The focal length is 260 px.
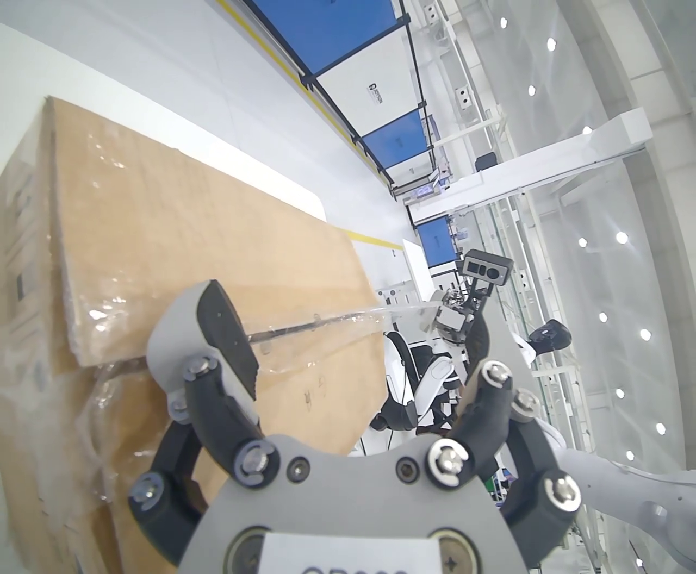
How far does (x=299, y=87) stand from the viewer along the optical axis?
2418 mm

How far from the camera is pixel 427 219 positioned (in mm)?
7055

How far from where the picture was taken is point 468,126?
6166 mm

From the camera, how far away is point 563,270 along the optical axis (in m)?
6.33

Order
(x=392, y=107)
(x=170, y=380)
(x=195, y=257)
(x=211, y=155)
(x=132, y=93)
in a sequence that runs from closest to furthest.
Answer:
(x=170, y=380)
(x=195, y=257)
(x=132, y=93)
(x=211, y=155)
(x=392, y=107)

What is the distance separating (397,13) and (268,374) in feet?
10.21

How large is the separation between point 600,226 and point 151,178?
7.92 m

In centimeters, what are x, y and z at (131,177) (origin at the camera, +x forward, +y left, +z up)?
(11.9, 10.8, 5.3)

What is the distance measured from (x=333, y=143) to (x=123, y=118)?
2983mm

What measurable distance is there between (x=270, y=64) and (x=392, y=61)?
4.304 feet

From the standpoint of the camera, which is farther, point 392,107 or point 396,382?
point 392,107

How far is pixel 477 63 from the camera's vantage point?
5.70 m

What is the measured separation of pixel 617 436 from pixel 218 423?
337.22 inches

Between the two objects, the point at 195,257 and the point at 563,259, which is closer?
the point at 195,257

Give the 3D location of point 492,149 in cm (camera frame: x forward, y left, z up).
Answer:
(646.7, -351.1, 352.1)

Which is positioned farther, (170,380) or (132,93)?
(132,93)

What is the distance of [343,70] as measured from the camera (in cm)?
253.7

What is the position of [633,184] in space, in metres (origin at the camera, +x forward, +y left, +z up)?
(4.784, -5.649, 2.089)

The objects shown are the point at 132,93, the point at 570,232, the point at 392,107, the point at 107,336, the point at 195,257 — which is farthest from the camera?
the point at 570,232

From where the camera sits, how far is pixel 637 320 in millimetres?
4752

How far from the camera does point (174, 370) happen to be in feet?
0.25

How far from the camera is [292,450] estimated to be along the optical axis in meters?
0.06

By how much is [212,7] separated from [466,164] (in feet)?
21.64
